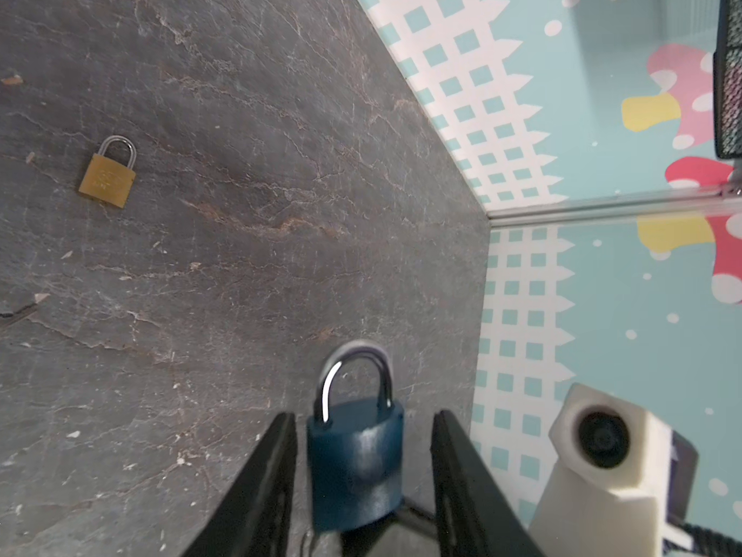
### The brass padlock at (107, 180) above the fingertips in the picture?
Yes.

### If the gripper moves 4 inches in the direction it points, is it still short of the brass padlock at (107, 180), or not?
yes

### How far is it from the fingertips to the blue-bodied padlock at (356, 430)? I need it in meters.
0.009 meters from the fingertips.

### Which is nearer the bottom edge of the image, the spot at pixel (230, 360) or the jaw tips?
The jaw tips are closer to the bottom edge than the spot at pixel (230, 360).

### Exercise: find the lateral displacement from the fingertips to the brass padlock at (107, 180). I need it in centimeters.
Close to 15.2 centimeters left.

